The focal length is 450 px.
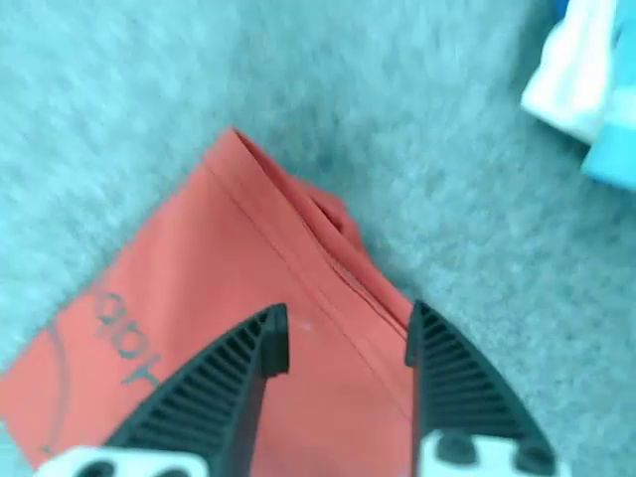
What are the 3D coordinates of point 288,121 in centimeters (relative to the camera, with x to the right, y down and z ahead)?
(-1.3, -5.6, 21.2)

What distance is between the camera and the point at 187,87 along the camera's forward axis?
21.6 centimetres

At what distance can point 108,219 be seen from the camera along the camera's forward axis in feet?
0.70

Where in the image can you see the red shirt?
(199, 287)

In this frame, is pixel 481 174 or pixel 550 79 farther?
pixel 481 174

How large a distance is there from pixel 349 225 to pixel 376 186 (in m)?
0.02

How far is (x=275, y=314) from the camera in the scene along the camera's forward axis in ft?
0.41

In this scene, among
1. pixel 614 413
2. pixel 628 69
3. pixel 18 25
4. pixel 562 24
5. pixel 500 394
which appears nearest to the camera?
pixel 500 394

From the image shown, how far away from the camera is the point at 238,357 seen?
0.348 ft

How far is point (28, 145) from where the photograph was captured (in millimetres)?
219

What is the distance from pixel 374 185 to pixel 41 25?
182mm

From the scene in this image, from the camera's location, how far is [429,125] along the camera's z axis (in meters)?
0.21

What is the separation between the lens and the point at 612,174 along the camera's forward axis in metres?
0.16

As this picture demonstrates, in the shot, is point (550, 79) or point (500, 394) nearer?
point (500, 394)

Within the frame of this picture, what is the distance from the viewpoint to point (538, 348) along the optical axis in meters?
0.20

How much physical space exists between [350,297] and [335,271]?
1.3 centimetres

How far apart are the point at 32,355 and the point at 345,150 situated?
0.566 feet

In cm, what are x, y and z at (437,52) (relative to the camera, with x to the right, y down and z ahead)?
(5.7, -8.7, 21.0)
